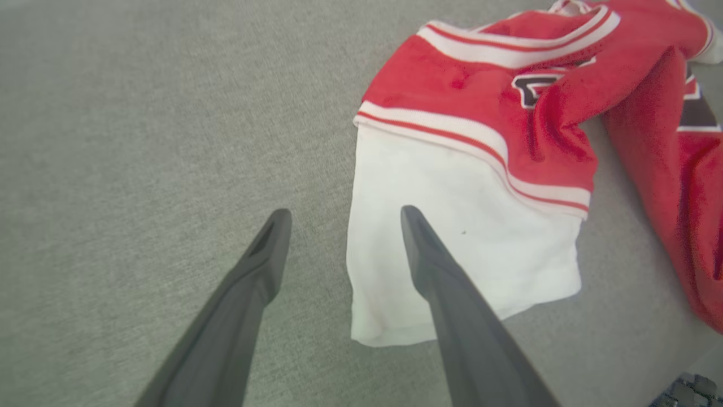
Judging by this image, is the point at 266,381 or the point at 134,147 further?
the point at 134,147

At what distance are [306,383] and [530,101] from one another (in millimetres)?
220

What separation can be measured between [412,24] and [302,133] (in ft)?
0.44

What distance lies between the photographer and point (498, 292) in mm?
150

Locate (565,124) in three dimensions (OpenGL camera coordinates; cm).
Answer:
(12.6, 4.3, -16.5)

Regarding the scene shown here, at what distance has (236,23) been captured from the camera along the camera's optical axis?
0.697 ft

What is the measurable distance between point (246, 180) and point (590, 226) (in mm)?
219

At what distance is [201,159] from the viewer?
0.17 meters

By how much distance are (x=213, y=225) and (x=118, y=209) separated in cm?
5.6

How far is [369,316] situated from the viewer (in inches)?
5.74

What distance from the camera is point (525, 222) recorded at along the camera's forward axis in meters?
0.15

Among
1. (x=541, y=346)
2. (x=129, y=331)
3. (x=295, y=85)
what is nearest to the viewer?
(x=129, y=331)

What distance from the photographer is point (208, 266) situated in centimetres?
14.7

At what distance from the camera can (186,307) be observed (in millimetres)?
140

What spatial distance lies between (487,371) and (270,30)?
0.795ft

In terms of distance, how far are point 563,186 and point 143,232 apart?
0.24m

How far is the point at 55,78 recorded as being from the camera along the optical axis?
18.7 cm

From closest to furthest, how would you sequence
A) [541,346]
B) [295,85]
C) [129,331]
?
[129,331]
[541,346]
[295,85]

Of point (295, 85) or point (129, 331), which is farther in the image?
point (295, 85)

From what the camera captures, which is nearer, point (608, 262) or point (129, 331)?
point (129, 331)

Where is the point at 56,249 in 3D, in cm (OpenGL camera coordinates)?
(-16.5, -3.0, -14.4)

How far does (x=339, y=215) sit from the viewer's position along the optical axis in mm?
161

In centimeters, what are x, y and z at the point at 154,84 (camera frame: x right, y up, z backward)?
(-13.9, 7.6, -18.6)
